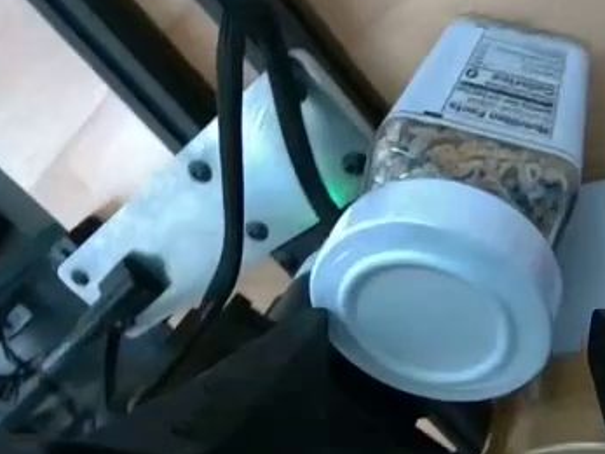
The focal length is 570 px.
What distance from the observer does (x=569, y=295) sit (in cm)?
13.0

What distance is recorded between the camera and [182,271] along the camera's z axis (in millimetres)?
252

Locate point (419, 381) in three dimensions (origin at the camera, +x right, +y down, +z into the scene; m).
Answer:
(0.022, 0.029, 0.104)

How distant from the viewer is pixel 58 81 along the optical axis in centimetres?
25.5

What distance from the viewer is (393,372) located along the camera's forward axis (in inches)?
4.15

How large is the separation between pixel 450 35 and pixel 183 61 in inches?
4.09

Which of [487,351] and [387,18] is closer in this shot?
[487,351]

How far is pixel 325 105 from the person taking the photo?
179 mm

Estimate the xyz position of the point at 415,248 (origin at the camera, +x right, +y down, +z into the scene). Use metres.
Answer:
(0.018, 0.003, 0.088)

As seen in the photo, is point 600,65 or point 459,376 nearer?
point 459,376

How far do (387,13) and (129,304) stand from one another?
0.561ft

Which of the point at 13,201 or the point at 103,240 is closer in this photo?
the point at 103,240

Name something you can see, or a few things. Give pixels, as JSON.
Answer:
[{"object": "white-capped clear spice jar", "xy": [482, 178]}]

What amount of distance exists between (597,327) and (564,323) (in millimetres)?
33

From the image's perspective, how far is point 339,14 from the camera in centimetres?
18.7

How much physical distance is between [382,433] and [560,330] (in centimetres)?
4.8

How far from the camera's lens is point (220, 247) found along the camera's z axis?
0.232 meters

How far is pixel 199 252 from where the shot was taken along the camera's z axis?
0.240 m
